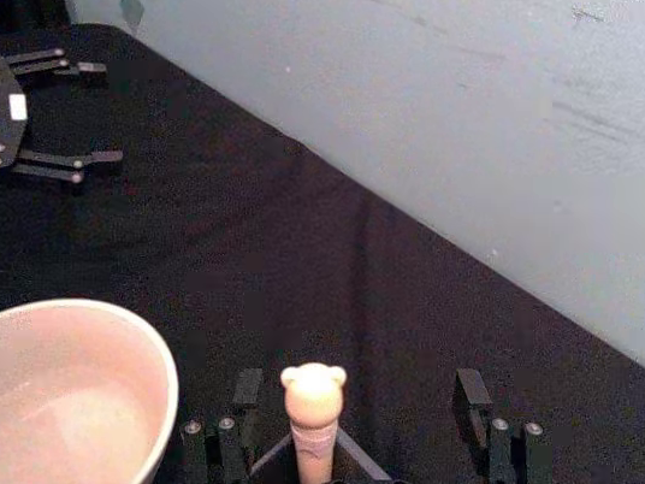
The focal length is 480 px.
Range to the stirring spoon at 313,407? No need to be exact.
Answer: ~15 centimetres
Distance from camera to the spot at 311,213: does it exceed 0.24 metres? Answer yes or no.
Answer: yes
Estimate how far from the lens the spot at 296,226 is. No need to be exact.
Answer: ~44 centimetres
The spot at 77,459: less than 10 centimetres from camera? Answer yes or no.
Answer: no
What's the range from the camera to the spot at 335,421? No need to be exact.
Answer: ~16 centimetres
